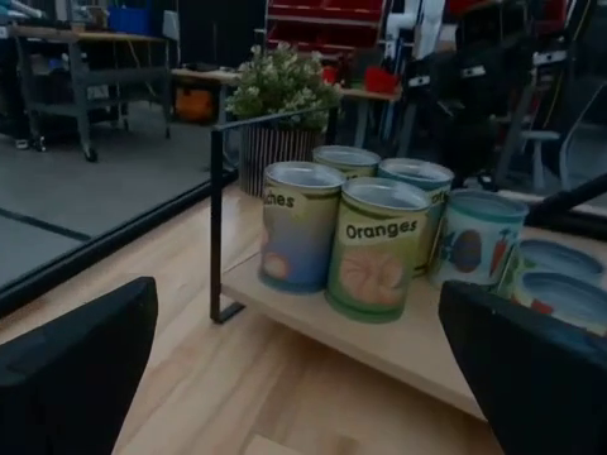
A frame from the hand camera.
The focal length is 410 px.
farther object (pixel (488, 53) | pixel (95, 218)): pixel (95, 218)
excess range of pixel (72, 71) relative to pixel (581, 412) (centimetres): 307.5
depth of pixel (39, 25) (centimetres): 311.9
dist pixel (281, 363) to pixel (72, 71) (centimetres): 362.6
